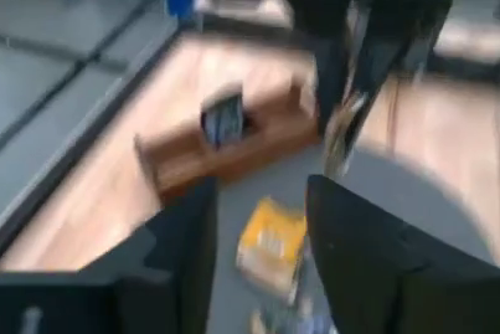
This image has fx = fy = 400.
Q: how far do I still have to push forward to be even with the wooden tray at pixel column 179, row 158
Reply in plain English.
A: The approach-axis offset between the TCP and the wooden tray at pixel column 179, row 158 is 0.387 m.
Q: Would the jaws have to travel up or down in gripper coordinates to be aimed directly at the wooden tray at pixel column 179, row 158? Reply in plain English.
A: In gripper coordinates, pointing straight at the wooden tray at pixel column 179, row 158 requires the gripper to move down.
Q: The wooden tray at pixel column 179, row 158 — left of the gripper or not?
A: Yep
